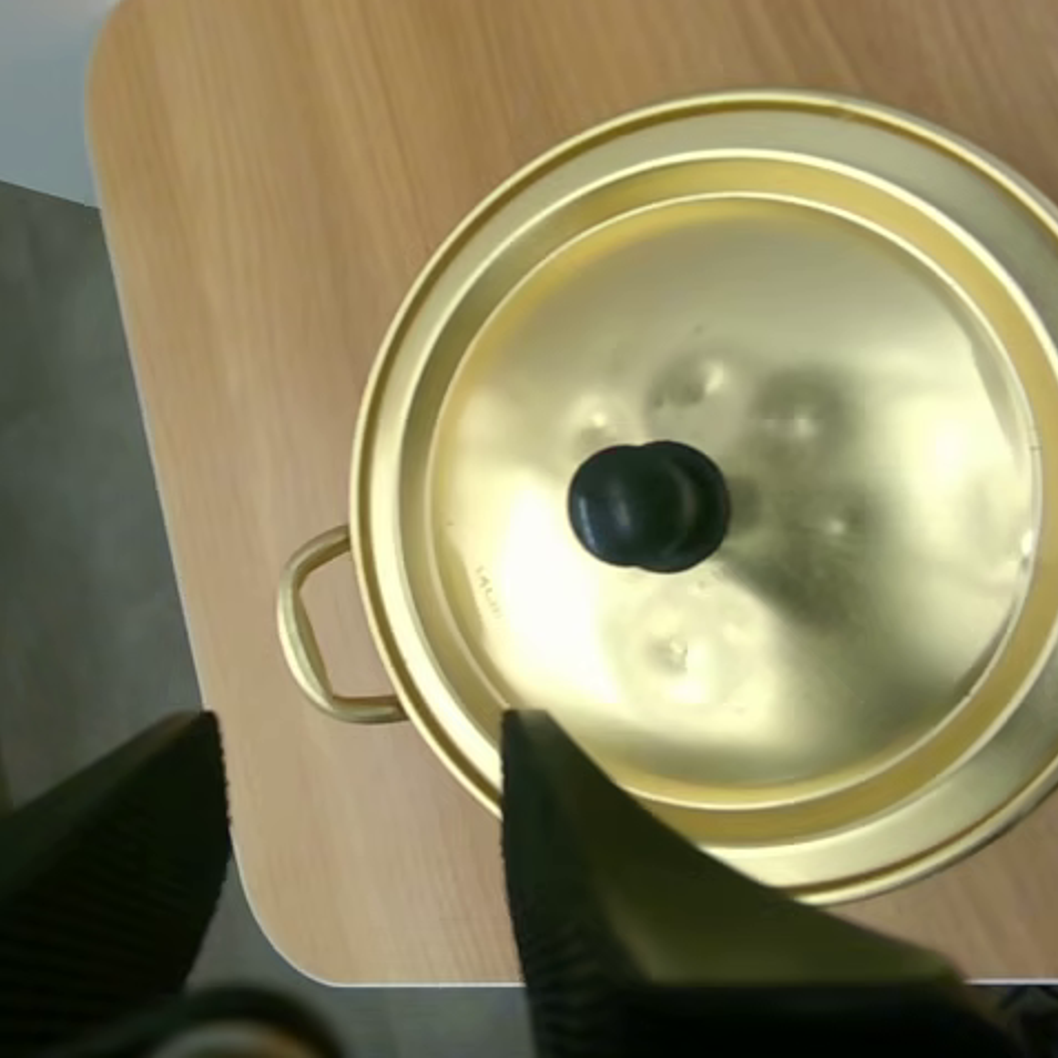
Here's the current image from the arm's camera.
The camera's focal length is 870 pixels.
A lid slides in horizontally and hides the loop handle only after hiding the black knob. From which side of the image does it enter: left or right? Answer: right
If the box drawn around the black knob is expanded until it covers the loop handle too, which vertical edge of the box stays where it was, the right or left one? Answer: right
